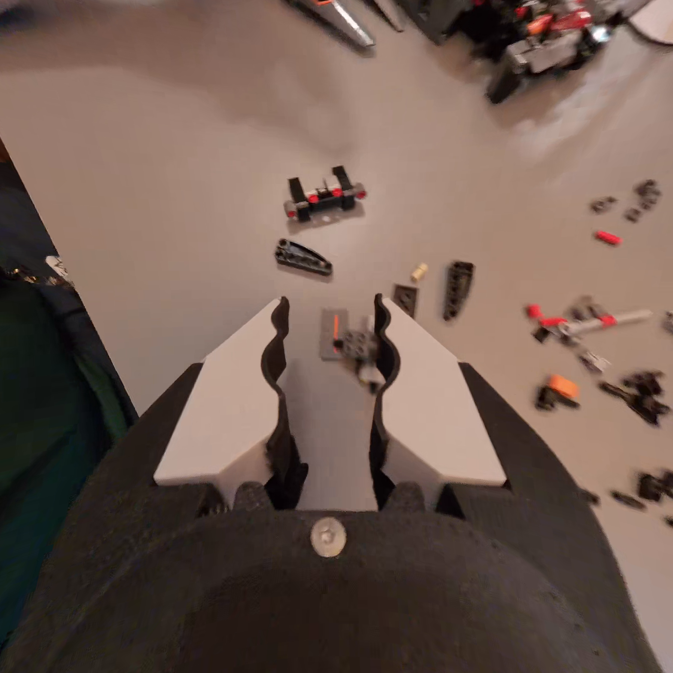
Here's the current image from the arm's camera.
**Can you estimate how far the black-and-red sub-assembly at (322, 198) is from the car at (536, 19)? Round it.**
20 centimetres

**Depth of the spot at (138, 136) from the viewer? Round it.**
21 centimetres

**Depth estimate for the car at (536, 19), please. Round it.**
21 centimetres

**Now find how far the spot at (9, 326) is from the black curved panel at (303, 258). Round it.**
18 centimetres

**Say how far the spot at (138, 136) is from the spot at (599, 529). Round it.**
31 centimetres

